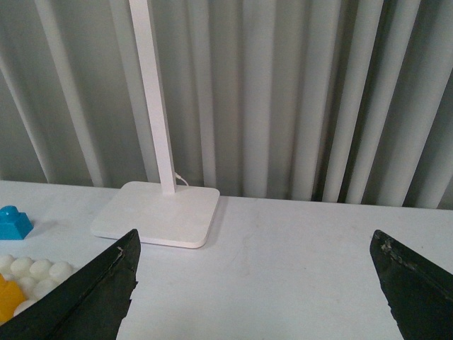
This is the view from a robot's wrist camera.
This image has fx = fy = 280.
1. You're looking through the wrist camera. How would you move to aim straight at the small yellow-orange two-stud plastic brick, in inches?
left 10.2; down 8.6
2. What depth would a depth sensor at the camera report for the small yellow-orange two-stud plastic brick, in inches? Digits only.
12.8
